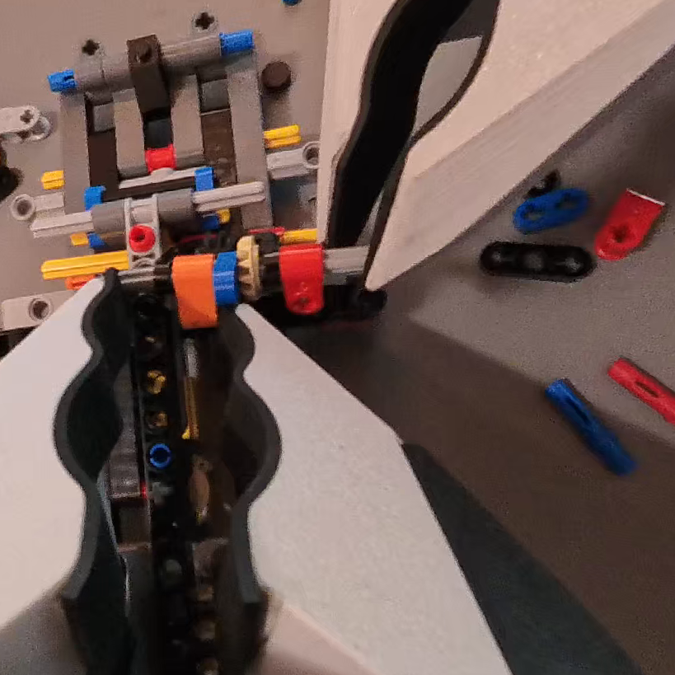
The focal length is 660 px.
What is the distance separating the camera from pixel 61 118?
17.5 cm

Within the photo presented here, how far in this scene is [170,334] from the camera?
0.140 meters

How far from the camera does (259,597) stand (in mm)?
70

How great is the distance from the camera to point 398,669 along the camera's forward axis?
0.216ft

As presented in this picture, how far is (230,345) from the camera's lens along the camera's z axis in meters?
0.119

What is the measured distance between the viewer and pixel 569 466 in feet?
0.552
